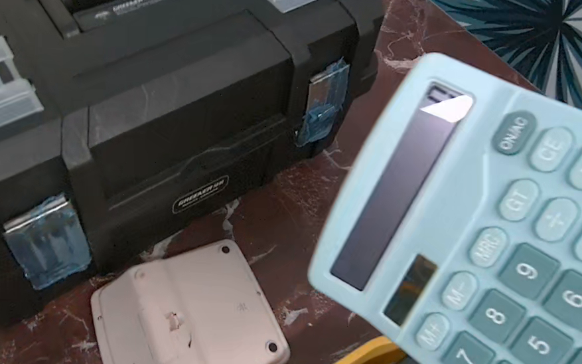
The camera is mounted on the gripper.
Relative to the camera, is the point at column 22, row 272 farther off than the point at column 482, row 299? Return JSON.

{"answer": true}

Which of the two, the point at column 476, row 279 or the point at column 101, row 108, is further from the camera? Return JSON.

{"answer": "point at column 101, row 108"}

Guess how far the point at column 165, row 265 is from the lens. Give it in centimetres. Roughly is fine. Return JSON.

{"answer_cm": 38}

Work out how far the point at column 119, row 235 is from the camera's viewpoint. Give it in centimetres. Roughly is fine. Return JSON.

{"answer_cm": 35}

